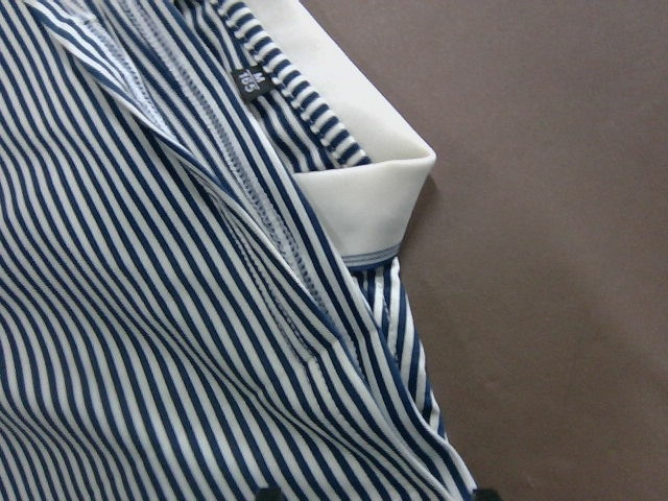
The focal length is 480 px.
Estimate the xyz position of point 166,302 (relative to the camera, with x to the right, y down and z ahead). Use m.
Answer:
(-0.068, 0.021, 0.194)

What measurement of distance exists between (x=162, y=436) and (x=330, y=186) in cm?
11.7

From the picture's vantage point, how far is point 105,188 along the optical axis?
0.21 meters

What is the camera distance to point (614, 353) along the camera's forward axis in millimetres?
171

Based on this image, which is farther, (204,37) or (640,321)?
(204,37)

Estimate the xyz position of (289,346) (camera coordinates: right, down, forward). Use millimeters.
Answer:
(-17, 37, 185)

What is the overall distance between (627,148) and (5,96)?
271mm

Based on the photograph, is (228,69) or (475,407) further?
(228,69)

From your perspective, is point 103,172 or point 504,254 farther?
point 103,172

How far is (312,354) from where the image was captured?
0.18m

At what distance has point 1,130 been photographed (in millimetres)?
225

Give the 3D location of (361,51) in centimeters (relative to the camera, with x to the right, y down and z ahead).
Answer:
(1.1, -8.4, 20.5)

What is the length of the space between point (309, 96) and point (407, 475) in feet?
0.49

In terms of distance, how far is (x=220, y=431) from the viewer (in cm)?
18.6

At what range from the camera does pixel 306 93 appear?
198 millimetres

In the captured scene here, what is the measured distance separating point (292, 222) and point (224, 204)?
0.03 meters

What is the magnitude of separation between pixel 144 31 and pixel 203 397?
0.532ft

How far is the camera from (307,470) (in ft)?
0.59

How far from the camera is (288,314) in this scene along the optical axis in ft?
0.60

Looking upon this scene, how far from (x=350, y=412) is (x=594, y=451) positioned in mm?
86

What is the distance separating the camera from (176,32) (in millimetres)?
214
